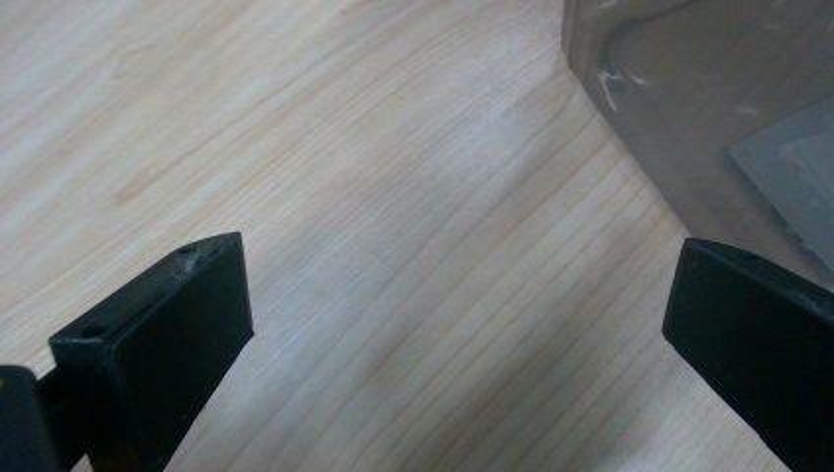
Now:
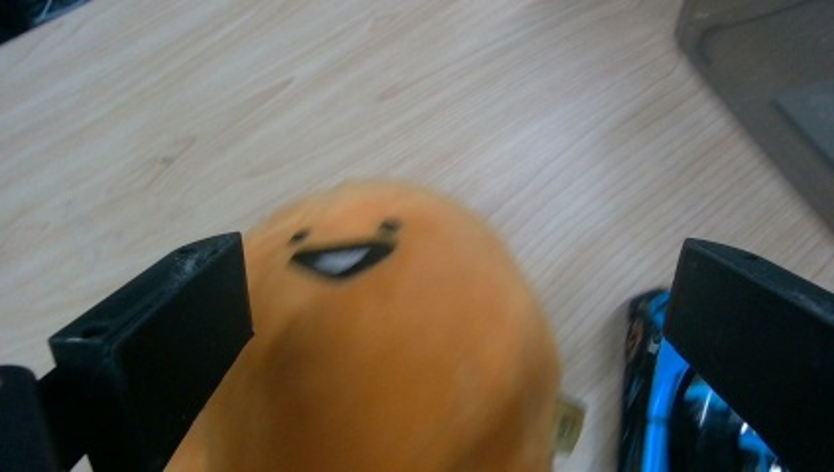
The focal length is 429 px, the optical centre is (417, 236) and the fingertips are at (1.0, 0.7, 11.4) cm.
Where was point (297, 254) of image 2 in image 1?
out of view
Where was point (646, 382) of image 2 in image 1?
out of view
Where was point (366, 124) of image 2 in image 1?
[97, 250]
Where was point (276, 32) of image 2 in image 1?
out of view
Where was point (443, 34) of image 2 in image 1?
[220, 72]
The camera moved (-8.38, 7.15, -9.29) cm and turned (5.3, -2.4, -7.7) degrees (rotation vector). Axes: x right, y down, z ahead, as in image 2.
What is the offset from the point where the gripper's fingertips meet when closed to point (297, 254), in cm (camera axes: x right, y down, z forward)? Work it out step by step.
In image 1: out of view, so can't triangulate
Depth ≈ 11.9 cm
Right of the camera = (x - centre x) × depth / focal length = (297 - 417) × 11.9 / 429 = -3.3 cm
Down from the camera = (y - centre y) × depth / focal length = (254 - 236) × 11.9 / 429 = 0.5 cm
Offset = (right, down, depth) - fingertips = (-3.3, 0.5, 11.9) - (1.0, 0.7, 11.4) = (-4.3, -0.2, 0.5) cm
Would the fingertips close on that exact spot? maybe
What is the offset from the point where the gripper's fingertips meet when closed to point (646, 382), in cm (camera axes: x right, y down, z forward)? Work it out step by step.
In image 1: out of view, so can't triangulate
Depth ≈ 16.0 cm
Right of the camera = (x - centre x) × depth / focal length = (646 - 417) × 16.0 / 429 = 8.5 cm
Down from the camera = (y - centre y) × depth / focal length = (382 - 236) × 16.0 / 429 = 5.4 cm
Offset = (right, down, depth) - fingertips = (8.5, 5.4, 16.0) - (1.0, 0.7, 11.4) = (7.5, 4.7, 4.6) cm
Would the fingertips close on that exact spot? no
